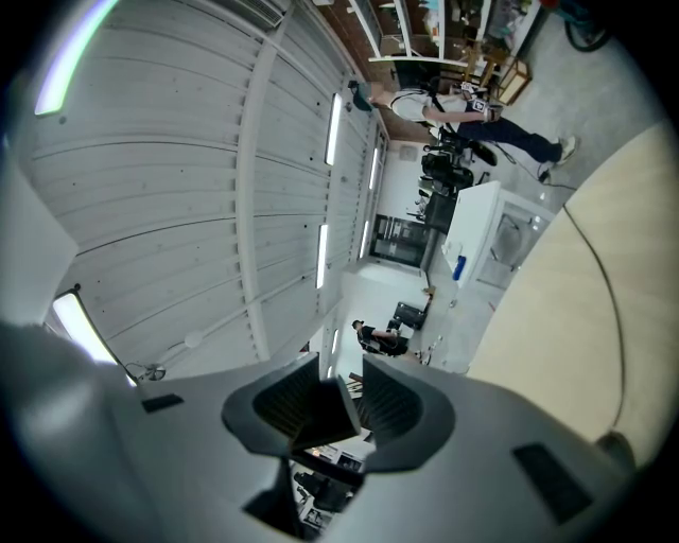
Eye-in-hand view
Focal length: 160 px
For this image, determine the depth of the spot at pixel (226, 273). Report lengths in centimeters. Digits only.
165.3
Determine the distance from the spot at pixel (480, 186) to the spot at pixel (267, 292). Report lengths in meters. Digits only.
2.712
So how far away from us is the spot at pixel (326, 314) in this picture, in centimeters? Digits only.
446.2
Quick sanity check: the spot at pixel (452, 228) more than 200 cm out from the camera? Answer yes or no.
no
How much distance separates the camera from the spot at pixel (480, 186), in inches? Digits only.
29.1
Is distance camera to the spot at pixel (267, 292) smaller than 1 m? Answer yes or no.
no
